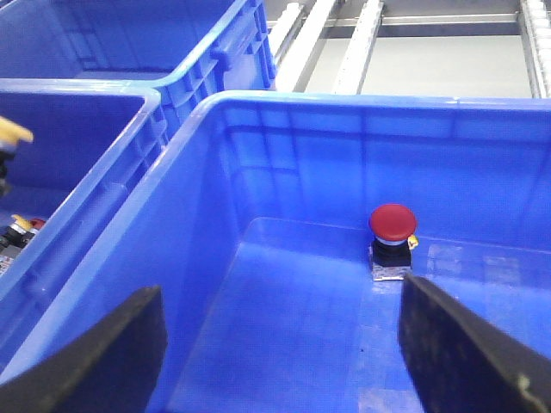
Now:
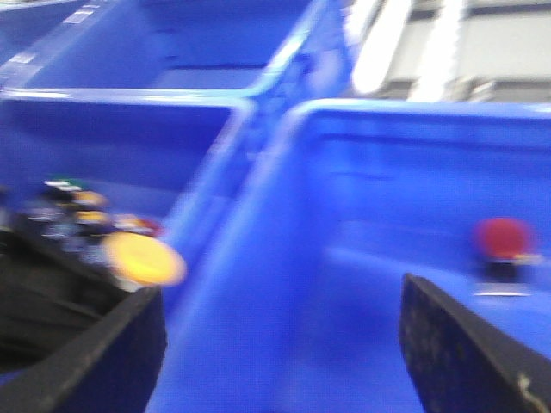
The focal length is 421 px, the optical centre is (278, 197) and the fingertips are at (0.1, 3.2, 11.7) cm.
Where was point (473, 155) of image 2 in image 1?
[372, 145]
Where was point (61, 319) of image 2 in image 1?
out of view
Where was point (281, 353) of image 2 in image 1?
[179, 351]
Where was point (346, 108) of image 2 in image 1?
[255, 99]
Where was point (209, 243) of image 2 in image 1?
[100, 234]
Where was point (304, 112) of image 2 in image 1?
[213, 101]
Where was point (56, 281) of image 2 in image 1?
out of view
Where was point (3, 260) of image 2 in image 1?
out of view
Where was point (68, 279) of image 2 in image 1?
out of view
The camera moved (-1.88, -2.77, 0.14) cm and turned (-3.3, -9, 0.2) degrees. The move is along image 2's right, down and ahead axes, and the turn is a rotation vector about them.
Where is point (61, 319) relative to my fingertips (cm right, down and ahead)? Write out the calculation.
In image 1: out of view, so can't triangulate
Depth by eye ≈ 21.9 cm
Right of the camera = (x − centre x) × depth / focal length = (61 − 278) × 21.9 / 421 = -11.3 cm
Down from the camera = (y − centre y) × depth / focal length = (319 − 197) × 21.9 / 421 = 6.3 cm
Offset = (right, down, depth) − fingertips = (-11.3, 6.3, 21.9) − (0.1, 3.2, 11.7) = (-11.4, 3.1, 10.2) cm
Between the fingers? no
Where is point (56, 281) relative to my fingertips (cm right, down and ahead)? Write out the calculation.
In image 1: out of view, so can't triangulate
Depth by eye ≈ 22.8 cm
Right of the camera = (x − centre x) × depth / focal length = (56 − 278) × 22.8 / 421 = -12.0 cm
Down from the camera = (y − centre y) × depth / focal length = (281 − 197) × 22.8 / 421 = 4.5 cm
Offset = (right, down, depth) − fingertips = (-12.0, 4.5, 22.8) − (0.1, 3.2, 11.7) = (-12.1, 1.3, 11.1) cm
Between the fingers? no
